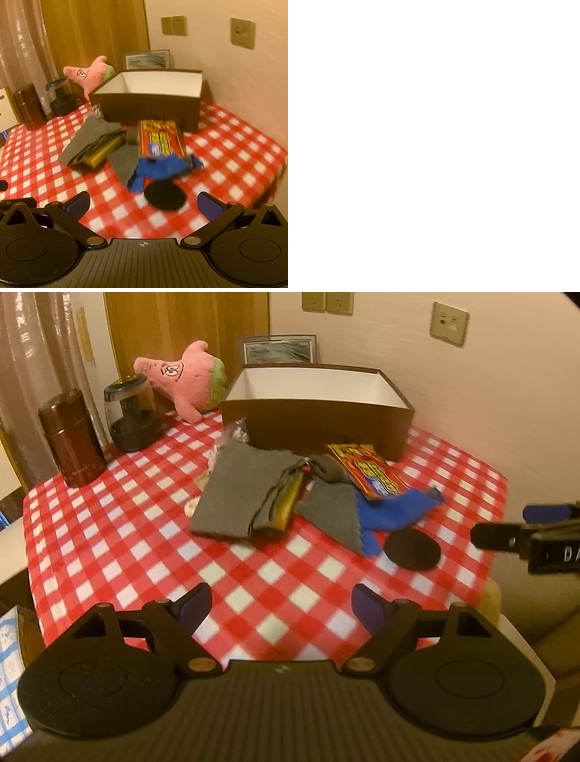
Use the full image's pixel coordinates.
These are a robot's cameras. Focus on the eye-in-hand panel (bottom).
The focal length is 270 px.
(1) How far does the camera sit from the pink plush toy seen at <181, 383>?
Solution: Approximately 53.7 cm.
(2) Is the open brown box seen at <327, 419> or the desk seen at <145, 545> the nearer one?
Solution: I'd say the desk.
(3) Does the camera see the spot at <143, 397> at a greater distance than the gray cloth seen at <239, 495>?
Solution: Yes.
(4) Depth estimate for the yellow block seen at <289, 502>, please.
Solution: Maybe 36.5 cm.
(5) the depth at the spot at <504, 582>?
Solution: I'd estimate 59.9 cm.
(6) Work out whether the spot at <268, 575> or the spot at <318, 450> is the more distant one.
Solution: The spot at <318, 450> is deeper.
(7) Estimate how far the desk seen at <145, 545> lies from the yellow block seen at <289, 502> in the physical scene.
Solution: That's roughly 21.6 cm.
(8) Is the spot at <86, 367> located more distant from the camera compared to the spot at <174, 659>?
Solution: Yes.
